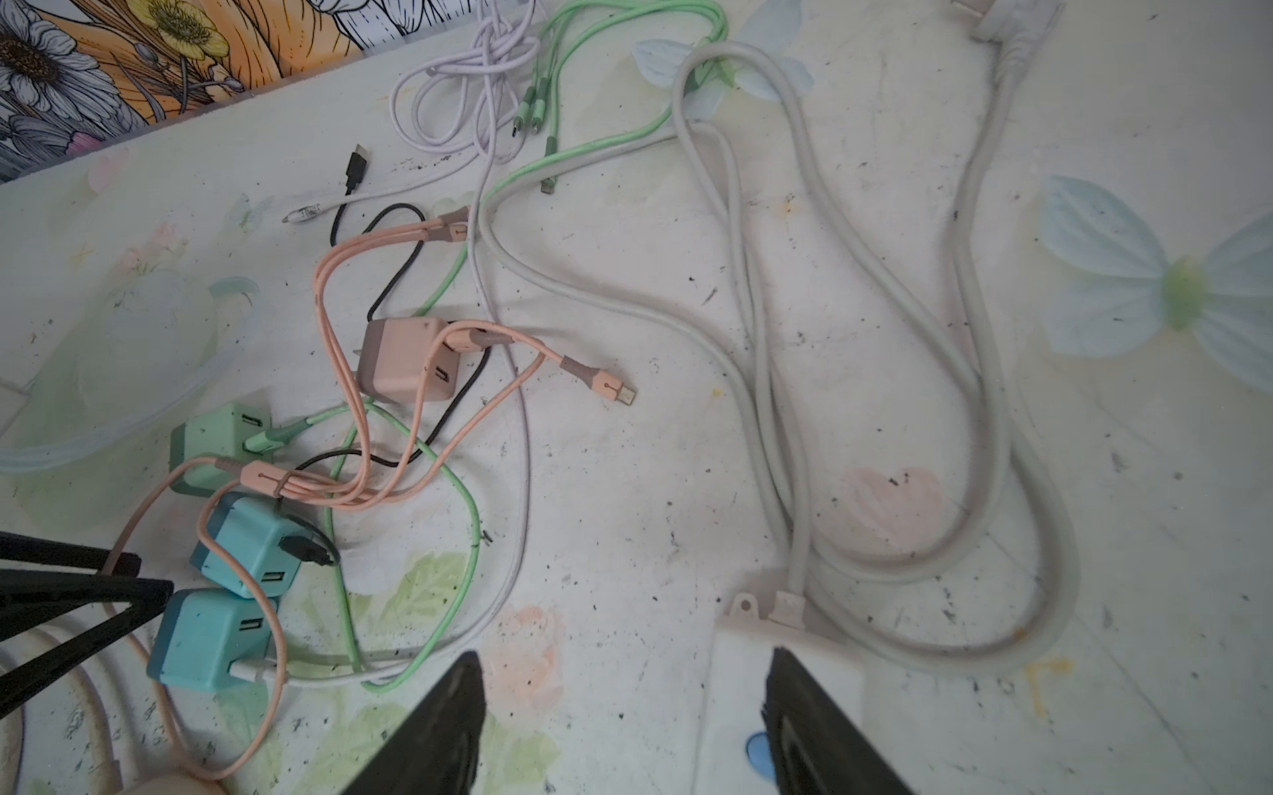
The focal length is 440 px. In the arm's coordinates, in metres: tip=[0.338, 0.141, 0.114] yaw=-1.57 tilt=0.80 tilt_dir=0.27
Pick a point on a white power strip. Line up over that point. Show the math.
White power strip: pixel (734, 689)
Going straight down, the gripper lands at: (686, 619)
Gap right in the image ≈ 0.019 m
Gap up in the image ≈ -0.018 m
Image right, in the arm's axes = (cos(yaw), sin(yaw)) = (cos(-1.57), sin(-1.57)) = (0.001, -1.000)
Image up, in the arm's axes = (-sin(yaw), cos(yaw)) = (1.000, 0.001)
Move = gap right · image right + gap up · image up = 0.019 · (0.001, -1.000) + (-0.018) · (1.000, 0.001) = (-0.018, -0.019) m
Target = tip + move = (0.338, 0.141) + (-0.018, -0.019) = (0.320, 0.122) m
Distance to move = √((-0.018)² + (-0.019)²) = 0.026 m
Lined up before moving (within 0.02 m)? 0.026 ≥ 0.02, so no
